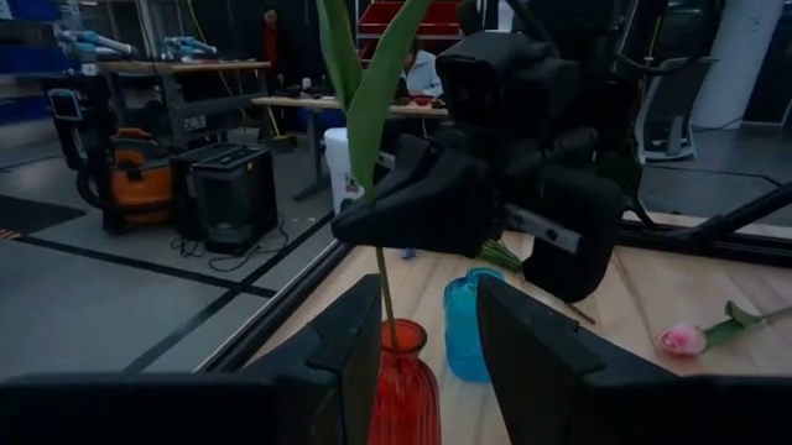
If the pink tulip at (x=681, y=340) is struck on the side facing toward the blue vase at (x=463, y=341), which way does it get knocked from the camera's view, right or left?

Right

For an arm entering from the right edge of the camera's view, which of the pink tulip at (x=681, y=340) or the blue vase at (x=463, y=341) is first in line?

The pink tulip

